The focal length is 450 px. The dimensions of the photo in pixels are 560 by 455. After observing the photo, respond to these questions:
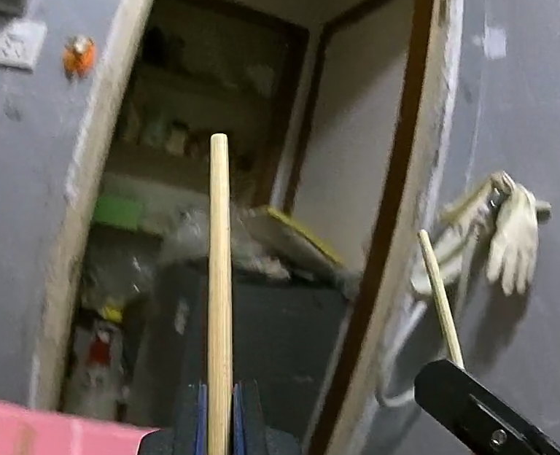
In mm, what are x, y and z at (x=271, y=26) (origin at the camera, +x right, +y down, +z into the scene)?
(-14, -1039, 2153)

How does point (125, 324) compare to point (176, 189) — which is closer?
point (125, 324)

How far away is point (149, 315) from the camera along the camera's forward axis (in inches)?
61.32

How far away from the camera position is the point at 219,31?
6.823ft

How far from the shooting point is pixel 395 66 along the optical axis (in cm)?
148.1

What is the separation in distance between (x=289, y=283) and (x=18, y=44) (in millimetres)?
997

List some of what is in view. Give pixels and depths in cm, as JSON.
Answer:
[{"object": "open doorway", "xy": [270, 152], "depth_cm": 214.9}, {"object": "pale wooden chopstick", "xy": [219, 255], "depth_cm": 15.7}, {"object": "pink checked cloth", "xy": [37, 445], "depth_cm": 35.1}]

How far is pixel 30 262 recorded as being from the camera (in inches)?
27.04

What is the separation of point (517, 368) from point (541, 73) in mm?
645

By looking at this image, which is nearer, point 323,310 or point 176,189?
point 323,310

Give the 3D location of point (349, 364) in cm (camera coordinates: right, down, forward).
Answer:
(17.7, 32.9, 105.5)

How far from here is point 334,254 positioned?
4.523 feet

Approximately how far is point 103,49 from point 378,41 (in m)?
1.21

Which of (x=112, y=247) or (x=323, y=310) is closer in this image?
(x=323, y=310)

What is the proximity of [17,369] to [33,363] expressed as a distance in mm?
34

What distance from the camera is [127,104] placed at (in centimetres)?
194.7

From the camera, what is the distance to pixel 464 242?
0.87 meters

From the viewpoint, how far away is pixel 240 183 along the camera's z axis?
2.18 meters
